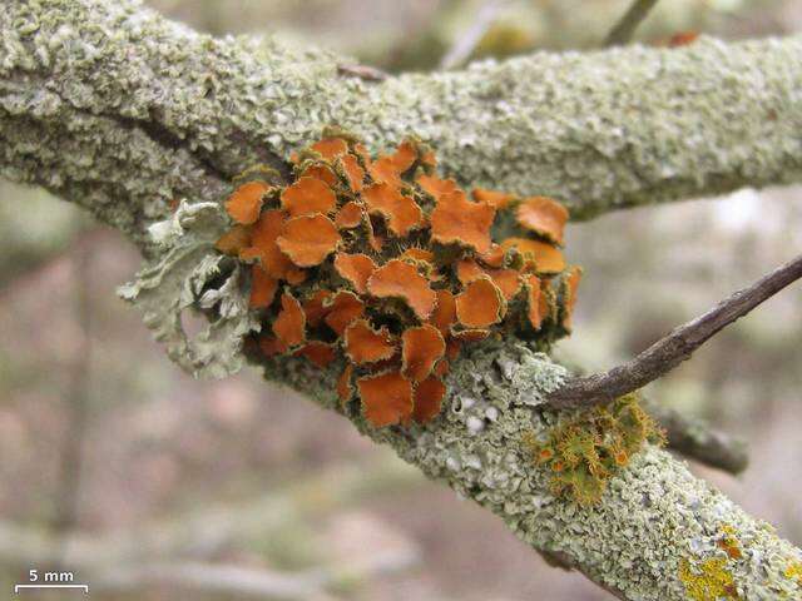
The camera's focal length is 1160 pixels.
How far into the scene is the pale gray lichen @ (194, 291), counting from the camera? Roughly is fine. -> 8 centimeters
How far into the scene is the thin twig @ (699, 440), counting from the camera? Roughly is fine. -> 9 centimeters
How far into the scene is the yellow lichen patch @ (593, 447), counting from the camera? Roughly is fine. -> 7 centimeters
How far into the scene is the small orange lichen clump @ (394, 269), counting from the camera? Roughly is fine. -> 8 centimeters
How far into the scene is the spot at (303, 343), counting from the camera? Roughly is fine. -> 8 centimeters
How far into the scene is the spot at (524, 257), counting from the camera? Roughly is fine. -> 8 centimeters
